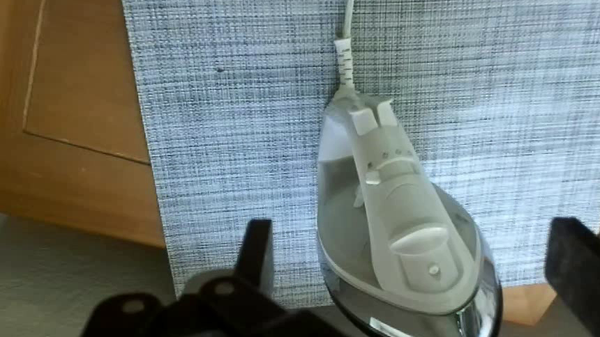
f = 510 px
Taking depth into account, the iron @ x=416, y=214 and the spot at x=70, y=197 are 33 centimetres apart.
Seen from the camera, of the iron @ x=416, y=214 and the spot at x=169, y=246 the further one is the spot at x=169, y=246.
The z-distance from the camera to the spot at x=70, y=197 is 45 centimetres.
Comparing how far the spot at x=128, y=316 and the spot at x=105, y=255 are from the camera, the farther is the spot at x=105, y=255.
The camera sees the spot at x=513, y=332 at a depth of 60 centimetres.
Seen from the camera, the spot at x=196, y=206 lies at a depth of 47 centimetres.
